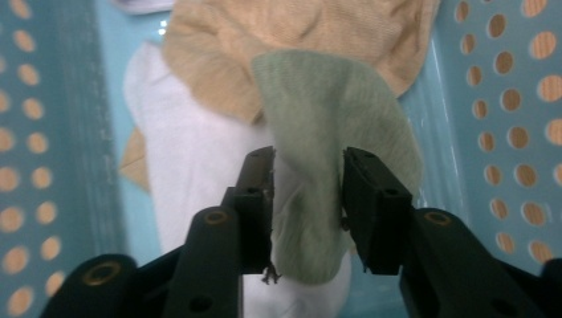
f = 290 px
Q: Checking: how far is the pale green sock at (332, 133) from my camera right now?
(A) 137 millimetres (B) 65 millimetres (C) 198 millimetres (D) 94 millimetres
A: (D) 94 millimetres
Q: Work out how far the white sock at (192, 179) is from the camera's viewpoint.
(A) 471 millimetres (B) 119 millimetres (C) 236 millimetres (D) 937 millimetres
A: (B) 119 millimetres
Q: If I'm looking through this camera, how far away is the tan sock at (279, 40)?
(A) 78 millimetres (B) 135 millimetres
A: (B) 135 millimetres
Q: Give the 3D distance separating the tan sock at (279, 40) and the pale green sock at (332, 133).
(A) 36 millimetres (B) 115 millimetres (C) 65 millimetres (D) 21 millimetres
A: (C) 65 millimetres
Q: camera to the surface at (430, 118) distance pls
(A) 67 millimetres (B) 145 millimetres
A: (B) 145 millimetres
